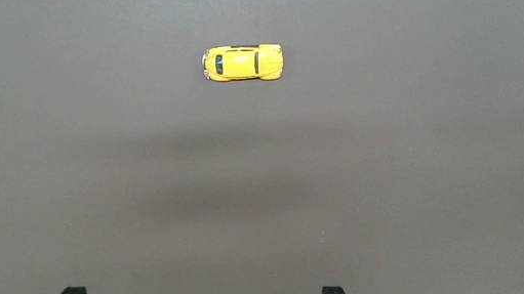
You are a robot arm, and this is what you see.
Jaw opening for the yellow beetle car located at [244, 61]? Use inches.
Best guess: 1.8 in.
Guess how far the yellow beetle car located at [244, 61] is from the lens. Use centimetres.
Close to 52.6 cm.
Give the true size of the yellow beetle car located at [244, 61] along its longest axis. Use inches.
4.3 in or so.
